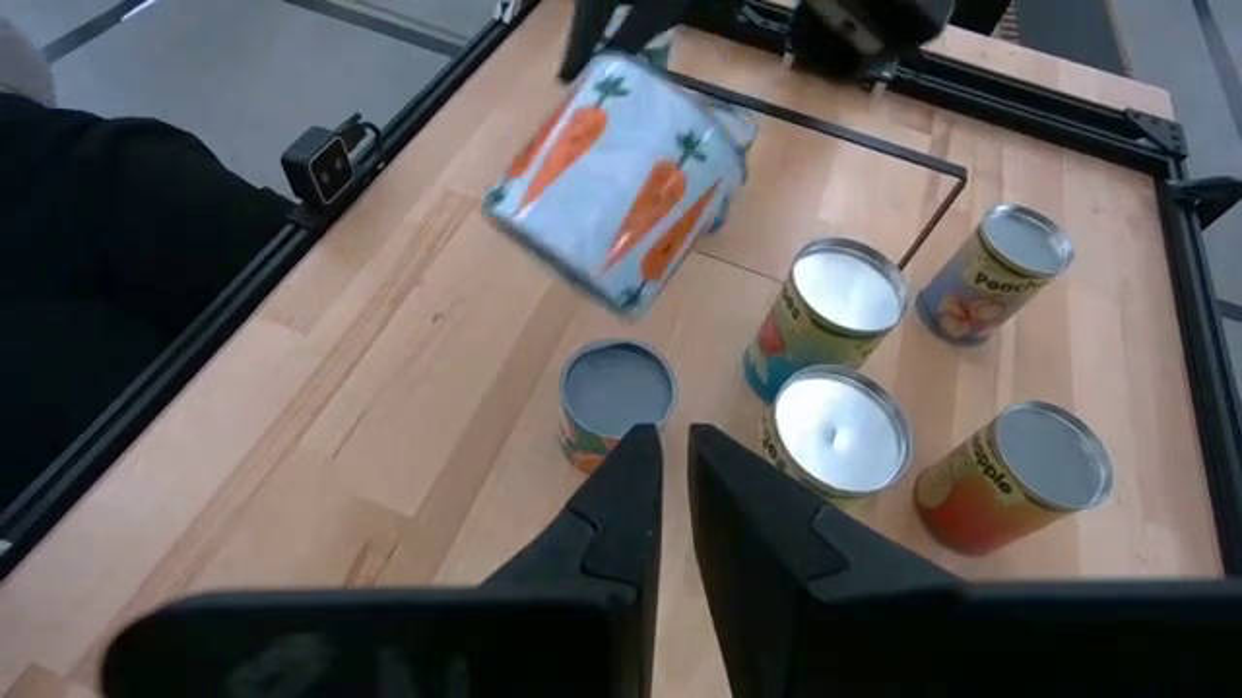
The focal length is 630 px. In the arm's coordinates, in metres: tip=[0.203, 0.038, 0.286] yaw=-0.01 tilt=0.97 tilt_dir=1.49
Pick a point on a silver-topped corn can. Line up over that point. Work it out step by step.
Silver-topped corn can: pixel (839, 309)
Spot straight below the gripper: (579, 685)
Error right in the picture ≈ 0.127 m
Error up in the picture ≈ 0.167 m
Picture right, in the arm's axes = (cos(yaw), sin(yaw)) = (cos(-0.01), sin(-0.01)) = (1.000, -0.010)
Picture up, in the arm's axes = (-sin(yaw), cos(yaw)) = (0.010, 1.000)
Move = error right × picture right + error up × picture up = 0.127 × (1.000, -0.010) + 0.167 × (0.010, 1.000) = (0.129, 0.166) m
New position = tip + move = (0.203, 0.038) + (0.129, 0.166) = (0.332, 0.204) m
Length of the move = √(0.129² + 0.166²) = 0.210 m
Lined up already (within 0.02 m)? 0.210 ≥ 0.02, so no
